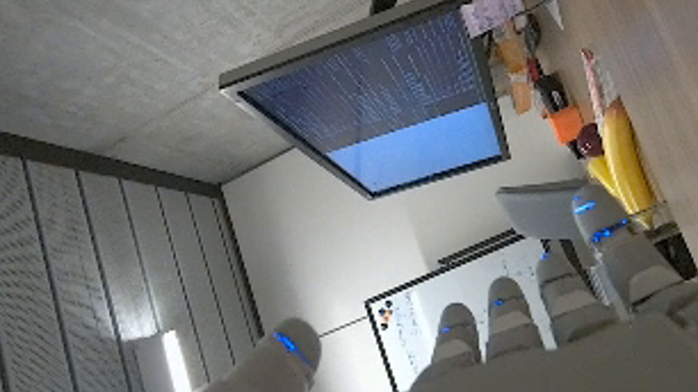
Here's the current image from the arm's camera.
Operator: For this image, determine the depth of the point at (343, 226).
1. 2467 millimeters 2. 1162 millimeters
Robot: 1
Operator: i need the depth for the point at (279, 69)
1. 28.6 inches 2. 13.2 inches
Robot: 1
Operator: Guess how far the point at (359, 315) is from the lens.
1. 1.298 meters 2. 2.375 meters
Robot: 2
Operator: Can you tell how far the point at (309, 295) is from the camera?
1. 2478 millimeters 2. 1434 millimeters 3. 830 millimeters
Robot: 1
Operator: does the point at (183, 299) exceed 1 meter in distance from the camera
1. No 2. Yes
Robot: 2
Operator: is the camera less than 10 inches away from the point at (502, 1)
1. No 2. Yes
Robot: 1
